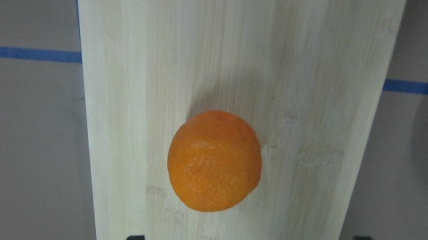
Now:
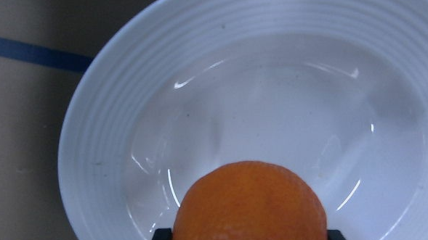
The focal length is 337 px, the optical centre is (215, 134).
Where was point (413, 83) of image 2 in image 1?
out of view
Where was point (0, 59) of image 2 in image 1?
[420, 99]
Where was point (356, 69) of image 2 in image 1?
out of view
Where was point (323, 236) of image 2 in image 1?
on the gripper
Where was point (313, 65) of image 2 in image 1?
out of view
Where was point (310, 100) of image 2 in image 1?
out of view
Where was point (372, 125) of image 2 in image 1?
out of view
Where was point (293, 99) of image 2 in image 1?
out of view
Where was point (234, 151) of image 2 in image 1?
out of view
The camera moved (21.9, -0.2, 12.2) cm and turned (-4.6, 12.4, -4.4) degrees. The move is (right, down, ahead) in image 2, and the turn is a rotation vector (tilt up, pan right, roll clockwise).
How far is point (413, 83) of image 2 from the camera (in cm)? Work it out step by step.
In image 1: out of view, so can't triangulate
Depth: about 16.2 cm
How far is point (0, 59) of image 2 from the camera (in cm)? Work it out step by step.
In image 1: (420, 99)
Lens distortion: small
Corrected for the turn = (420, 99) rotated by (4.6, -12.4, 4.4) degrees = (335, 88)
Disparity in x = 335 - 0 = 335 px
Pixels from centre = 335 - 215 = 120 px
Depth = (focal length * move right - pixels from centre * move ahead) / disparity = (337 * 21.9 - 120 * 12.2) / 335 = (7380.3 - 1464) / 335 = 5916.3 / 335 = 17.7 cm
